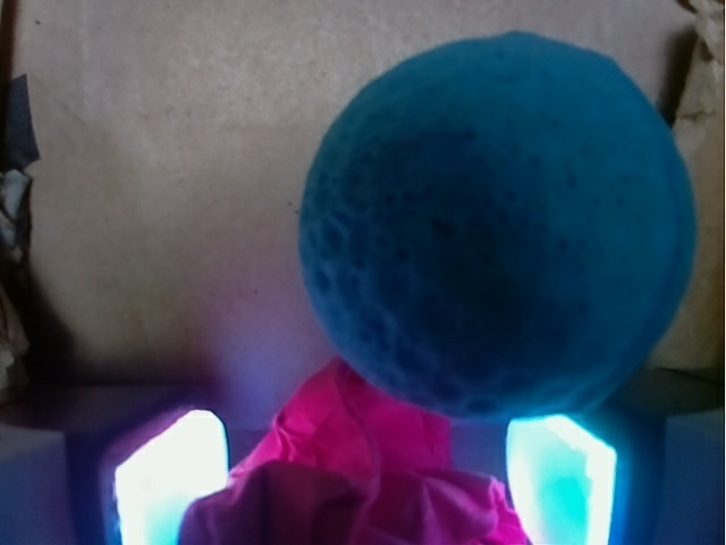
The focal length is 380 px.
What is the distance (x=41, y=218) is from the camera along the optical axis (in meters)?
0.06

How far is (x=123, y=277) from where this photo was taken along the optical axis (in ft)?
0.20

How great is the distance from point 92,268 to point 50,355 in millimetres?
23

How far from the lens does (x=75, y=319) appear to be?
0.07 m

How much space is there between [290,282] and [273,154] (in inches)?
0.81

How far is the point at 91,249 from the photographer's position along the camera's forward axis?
0.199 feet

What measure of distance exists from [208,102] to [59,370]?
0.06 metres

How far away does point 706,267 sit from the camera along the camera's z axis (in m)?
0.06

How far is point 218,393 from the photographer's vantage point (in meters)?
0.07

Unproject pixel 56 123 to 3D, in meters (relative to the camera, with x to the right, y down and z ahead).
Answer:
(-0.045, -0.024, 0.055)

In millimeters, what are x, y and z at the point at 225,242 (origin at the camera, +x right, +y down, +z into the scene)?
(-20, -6, 61)

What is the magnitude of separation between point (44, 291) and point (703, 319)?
0.12 metres

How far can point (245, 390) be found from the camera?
7.0 cm

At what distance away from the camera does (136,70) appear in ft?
0.17
